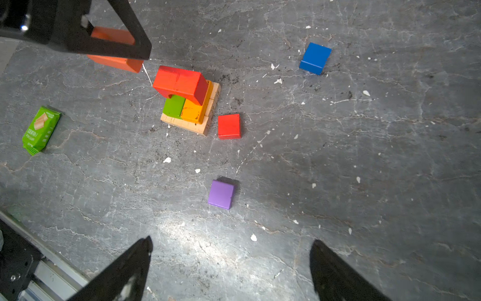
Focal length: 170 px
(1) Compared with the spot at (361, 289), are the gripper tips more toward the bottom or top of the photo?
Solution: Top.
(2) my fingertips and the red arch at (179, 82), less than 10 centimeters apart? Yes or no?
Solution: No.
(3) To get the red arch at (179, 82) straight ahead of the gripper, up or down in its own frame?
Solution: Up.
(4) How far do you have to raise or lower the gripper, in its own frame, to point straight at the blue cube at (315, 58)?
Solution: Up: 9.0 centimeters.
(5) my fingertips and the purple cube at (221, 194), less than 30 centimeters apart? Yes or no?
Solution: Yes.
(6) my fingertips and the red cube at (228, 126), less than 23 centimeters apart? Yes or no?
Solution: Yes.
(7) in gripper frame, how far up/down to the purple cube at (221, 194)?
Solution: Down: 5.6 centimeters.
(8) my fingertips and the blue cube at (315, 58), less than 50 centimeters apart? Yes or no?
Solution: Yes.
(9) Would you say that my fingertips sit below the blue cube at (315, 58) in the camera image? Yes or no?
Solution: Yes.
